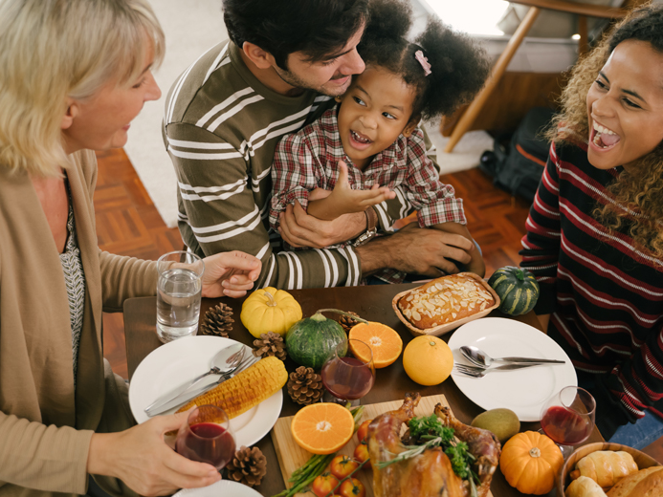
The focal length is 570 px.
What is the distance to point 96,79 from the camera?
101cm

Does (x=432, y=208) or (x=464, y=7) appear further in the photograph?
(x=464, y=7)

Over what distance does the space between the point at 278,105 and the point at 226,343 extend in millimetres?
741

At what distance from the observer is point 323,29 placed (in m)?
1.42

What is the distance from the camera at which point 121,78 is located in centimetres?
106

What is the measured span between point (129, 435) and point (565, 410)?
88 cm

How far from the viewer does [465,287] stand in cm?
153

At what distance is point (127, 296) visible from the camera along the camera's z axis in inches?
61.1

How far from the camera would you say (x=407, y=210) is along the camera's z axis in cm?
206

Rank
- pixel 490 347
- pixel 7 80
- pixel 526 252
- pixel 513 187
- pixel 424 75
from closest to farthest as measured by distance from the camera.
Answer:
1. pixel 7 80
2. pixel 490 347
3. pixel 424 75
4. pixel 526 252
5. pixel 513 187

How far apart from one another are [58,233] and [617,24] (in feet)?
5.37

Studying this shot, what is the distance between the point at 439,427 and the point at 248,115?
103 cm

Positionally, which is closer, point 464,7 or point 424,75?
point 424,75

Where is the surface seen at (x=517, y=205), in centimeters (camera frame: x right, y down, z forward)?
(122, -28, 375)

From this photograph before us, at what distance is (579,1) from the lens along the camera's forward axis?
3692 mm

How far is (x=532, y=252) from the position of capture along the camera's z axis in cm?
205

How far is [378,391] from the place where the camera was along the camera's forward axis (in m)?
1.29

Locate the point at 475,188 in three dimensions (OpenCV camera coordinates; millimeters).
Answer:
(974, -403, 3849)

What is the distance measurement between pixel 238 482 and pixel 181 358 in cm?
33

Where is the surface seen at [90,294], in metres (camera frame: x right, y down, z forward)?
(-0.58, 0.11, 1.37)

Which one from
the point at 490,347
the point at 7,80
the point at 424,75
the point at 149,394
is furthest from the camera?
the point at 424,75

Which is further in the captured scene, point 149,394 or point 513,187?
point 513,187

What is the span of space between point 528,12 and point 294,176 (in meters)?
2.68
